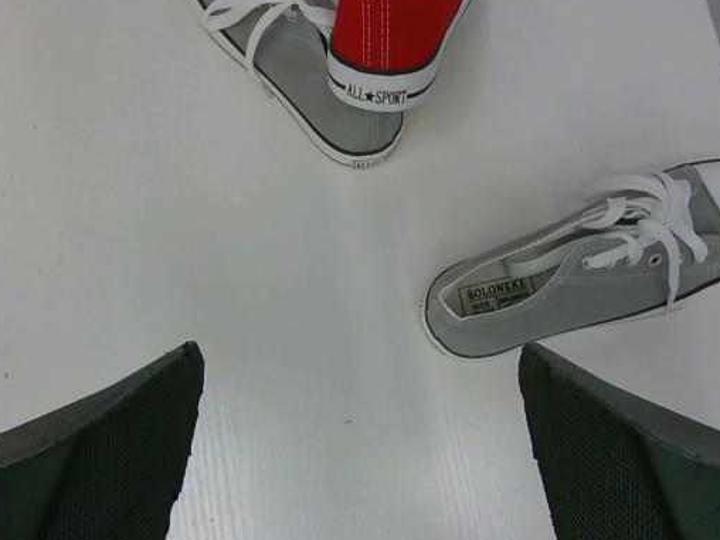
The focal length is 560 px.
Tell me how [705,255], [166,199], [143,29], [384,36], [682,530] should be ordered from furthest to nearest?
[143,29] > [166,199] > [705,255] > [384,36] > [682,530]

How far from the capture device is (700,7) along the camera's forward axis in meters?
0.429

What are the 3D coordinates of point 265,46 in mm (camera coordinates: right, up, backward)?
(-66, 157, -390)

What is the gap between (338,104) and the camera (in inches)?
14.52

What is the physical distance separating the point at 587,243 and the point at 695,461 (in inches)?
10.29

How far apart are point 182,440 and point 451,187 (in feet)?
1.014

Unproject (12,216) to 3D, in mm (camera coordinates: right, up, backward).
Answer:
(-261, 40, -413)

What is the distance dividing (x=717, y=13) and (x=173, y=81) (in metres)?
0.439

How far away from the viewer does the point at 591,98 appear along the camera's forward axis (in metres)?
0.415

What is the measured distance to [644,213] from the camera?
31.7 cm

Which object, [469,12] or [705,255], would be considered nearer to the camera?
[705,255]

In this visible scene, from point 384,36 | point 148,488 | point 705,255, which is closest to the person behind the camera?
point 148,488

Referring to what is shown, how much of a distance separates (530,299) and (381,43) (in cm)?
16.5

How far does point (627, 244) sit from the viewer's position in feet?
1.035

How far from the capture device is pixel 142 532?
108mm

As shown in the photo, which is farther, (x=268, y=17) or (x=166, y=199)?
(x=166, y=199)

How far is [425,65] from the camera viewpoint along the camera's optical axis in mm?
311

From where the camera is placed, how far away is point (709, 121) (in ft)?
1.335

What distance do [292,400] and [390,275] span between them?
10.9cm

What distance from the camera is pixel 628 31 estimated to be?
0.426 m

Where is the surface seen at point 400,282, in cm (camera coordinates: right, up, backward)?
(2.8, -0.9, -38.8)

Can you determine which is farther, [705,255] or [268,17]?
[268,17]

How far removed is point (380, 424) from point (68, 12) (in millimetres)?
410
